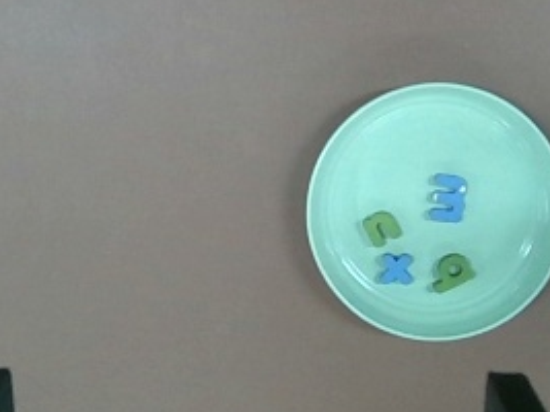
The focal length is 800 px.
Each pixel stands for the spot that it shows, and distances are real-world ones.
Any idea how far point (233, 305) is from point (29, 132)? Measured point to point, point (233, 305) and point (29, 132) are 21.4 centimetres apart.
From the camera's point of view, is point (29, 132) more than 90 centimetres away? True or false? false
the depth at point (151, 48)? Looking through the camera, point (151, 48) is about 62.3 centimetres away.
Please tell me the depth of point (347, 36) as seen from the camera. Relative to the camera, point (347, 36) sits at a depth of 61.6 centimetres.
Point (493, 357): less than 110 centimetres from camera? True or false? true
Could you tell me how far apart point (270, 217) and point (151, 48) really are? The direct distance between point (270, 217) and point (151, 48) works out to 16.4 centimetres.
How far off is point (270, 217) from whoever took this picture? The camera sees point (270, 217) at a depth of 64.5 centimetres.
